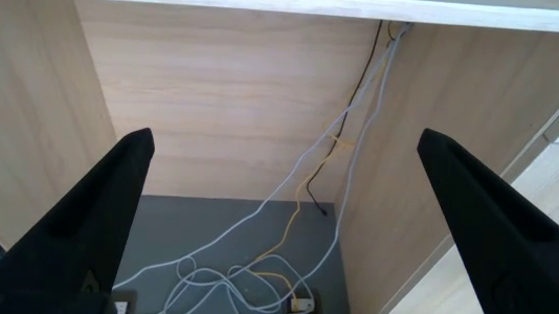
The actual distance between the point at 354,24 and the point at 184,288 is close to 97 cm.
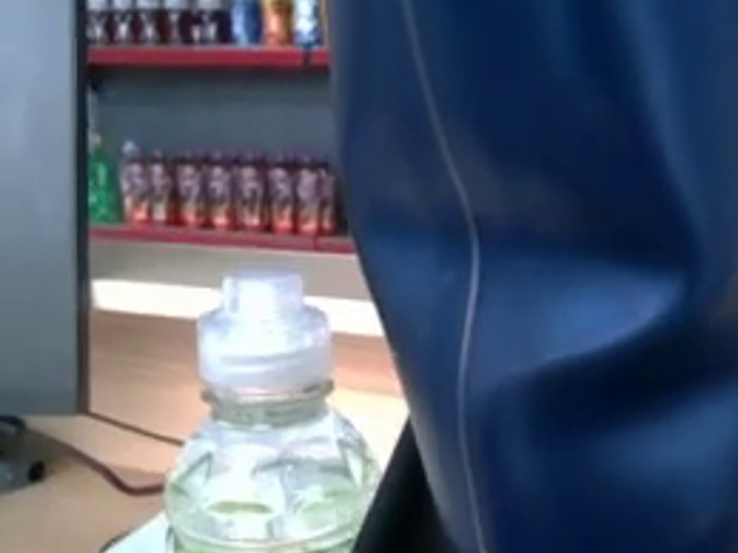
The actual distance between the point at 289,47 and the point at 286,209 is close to 35 cm.
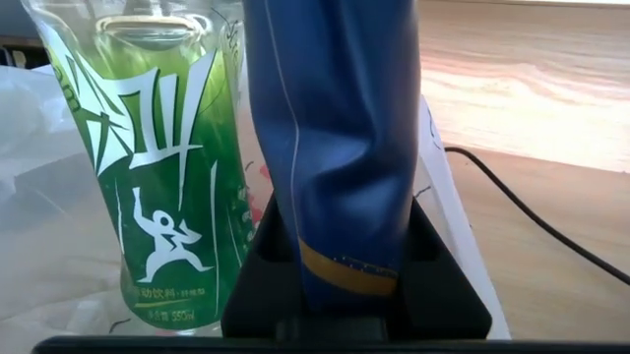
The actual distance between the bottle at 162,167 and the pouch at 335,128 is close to 9 cm.
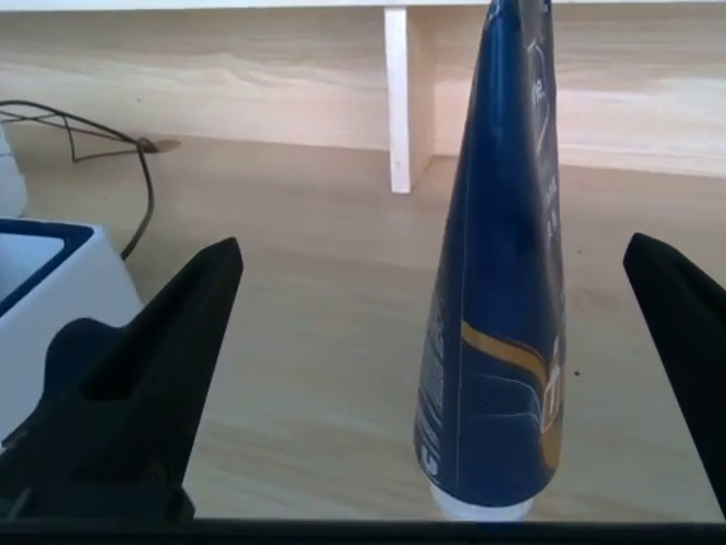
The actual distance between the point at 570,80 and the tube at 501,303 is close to 44 cm.
